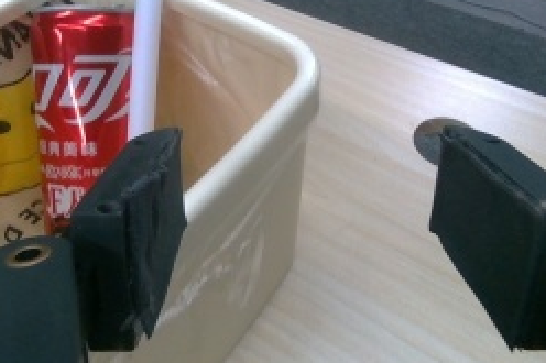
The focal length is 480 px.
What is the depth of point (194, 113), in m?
0.273
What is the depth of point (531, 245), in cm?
6.9
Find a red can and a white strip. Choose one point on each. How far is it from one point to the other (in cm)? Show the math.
Red can: at (80, 111), depth ≈ 21.6 cm
White strip: at (148, 16), depth ≈ 21.6 cm
Offset in the image plane ≈ 5.3 cm
Depth offset = 21.6 - 21.6 = 0.0 cm
Straight-line distance = √(offset in the image plane² + depth offset²) = √(5.3² + 0.0²) = 5.3 cm
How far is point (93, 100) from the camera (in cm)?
21.7
